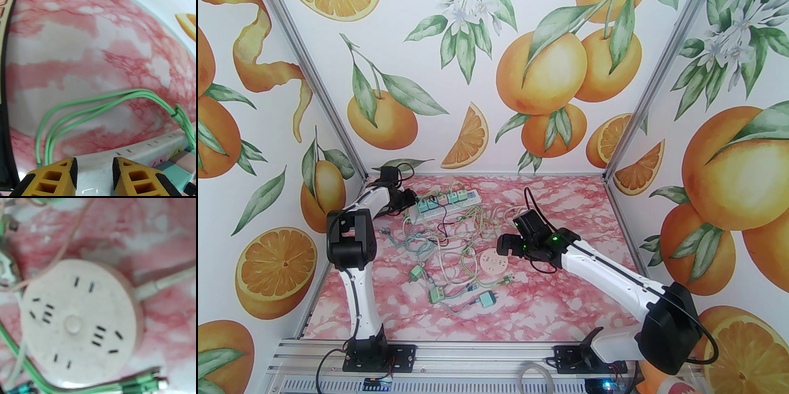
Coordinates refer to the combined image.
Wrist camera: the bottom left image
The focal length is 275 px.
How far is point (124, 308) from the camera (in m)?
0.194
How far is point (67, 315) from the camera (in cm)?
20.7
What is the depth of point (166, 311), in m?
0.214
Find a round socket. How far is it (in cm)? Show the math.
Location: (79, 323)
Edge pixels: (57, 264), (106, 381)
Apparent size = √((106 - 57)² + (381 - 264)²) = 127 px
Real size ≈ 9.9 cm
Depth = focal length · real size / apparent size = 275 · 9.9 / 127 = 21.4 cm
